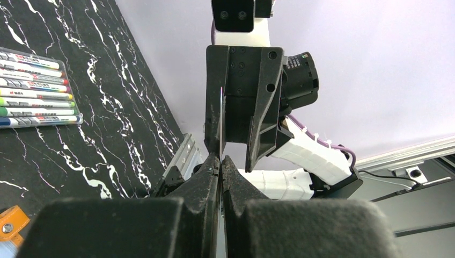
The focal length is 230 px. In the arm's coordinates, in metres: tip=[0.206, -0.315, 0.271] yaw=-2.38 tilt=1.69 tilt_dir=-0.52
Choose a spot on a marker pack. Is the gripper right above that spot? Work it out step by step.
Marker pack: pixel (38, 103)
Where the gripper would land: left of the image
Offset right in the image ≈ -0.062 m (as if seen from straight overhead; perspective puts the point's pixel right of the landing spot)
Offset up in the image ≈ 0.160 m
Image right, in the arm's axes = (cos(yaw), sin(yaw)) = (cos(-2.38), sin(-2.38)) = (-0.724, -0.690)
Image up, in the arm's axes = (-sin(yaw), cos(yaw)) = (0.690, -0.724)
Move = offset right · image right + offset up · image up = -0.062 · (-0.724, -0.690) + 0.160 · (0.690, -0.724) = (0.155, -0.073) m
Goal = tip + move = (0.206, -0.315) + (0.155, -0.073) = (0.361, -0.388) m
Length of the move = √(0.155² + (-0.073)²) = 0.171 m
Lined up (within 0.02 m)? 0.171 ≥ 0.02, so no
